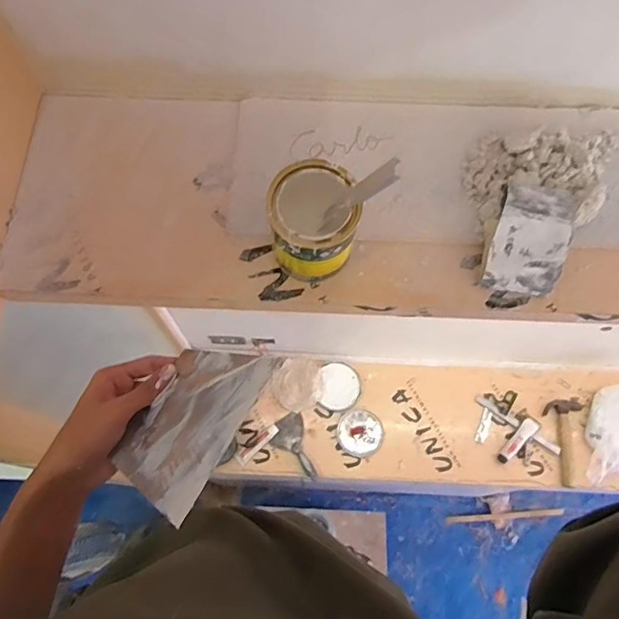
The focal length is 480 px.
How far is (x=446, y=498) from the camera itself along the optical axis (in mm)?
2355

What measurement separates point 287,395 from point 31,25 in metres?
1.266

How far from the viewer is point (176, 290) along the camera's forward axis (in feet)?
2.063

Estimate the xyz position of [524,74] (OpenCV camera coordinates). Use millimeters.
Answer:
(309, -337, 685)

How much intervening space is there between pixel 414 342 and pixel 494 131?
1082 mm

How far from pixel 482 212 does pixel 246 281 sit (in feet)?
1.096

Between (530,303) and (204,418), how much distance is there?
1.522ft

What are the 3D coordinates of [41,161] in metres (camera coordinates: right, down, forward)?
(-0.383, -0.211, 0.680)

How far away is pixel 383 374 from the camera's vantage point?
5.560 ft

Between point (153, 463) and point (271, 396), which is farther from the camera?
point (271, 396)

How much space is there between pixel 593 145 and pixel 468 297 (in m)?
0.289

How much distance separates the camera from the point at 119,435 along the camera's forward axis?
391 millimetres

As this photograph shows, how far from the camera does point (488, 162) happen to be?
0.674m

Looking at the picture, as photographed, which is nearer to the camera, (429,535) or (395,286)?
(395,286)

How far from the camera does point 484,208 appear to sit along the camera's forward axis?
652 mm

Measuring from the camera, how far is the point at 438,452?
160.8cm

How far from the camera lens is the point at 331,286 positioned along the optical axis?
634 millimetres

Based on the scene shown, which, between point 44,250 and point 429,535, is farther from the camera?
point 429,535

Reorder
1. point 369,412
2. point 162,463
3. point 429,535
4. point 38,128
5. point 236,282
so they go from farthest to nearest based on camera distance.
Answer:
point 429,535
point 369,412
point 38,128
point 236,282
point 162,463

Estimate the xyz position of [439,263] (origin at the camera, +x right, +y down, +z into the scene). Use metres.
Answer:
(0.176, -0.062, 0.644)

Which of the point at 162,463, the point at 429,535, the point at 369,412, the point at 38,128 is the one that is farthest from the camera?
the point at 429,535

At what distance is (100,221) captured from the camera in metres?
0.652

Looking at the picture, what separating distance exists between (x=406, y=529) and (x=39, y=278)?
7.177 feet
